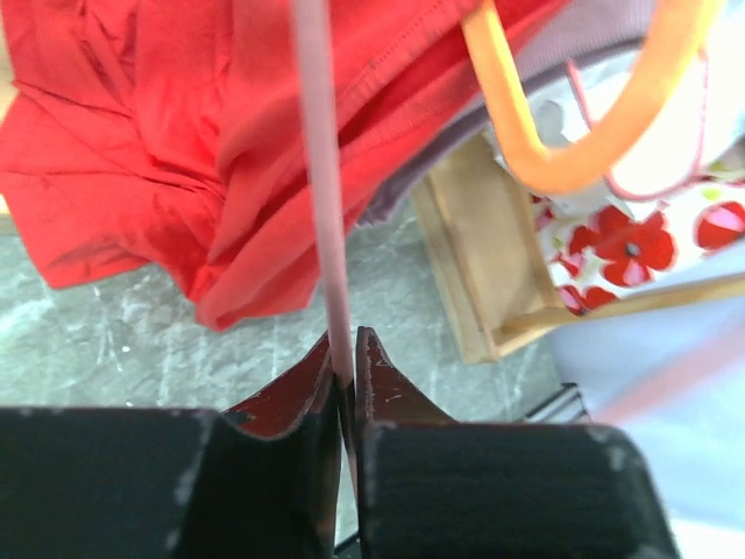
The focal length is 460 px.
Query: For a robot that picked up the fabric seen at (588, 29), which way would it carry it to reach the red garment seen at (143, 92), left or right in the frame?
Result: left
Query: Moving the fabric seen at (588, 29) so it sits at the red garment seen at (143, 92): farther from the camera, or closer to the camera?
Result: farther
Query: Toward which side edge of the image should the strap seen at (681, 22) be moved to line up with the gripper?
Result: left
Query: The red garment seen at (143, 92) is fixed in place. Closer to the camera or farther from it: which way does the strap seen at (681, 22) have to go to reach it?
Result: farther
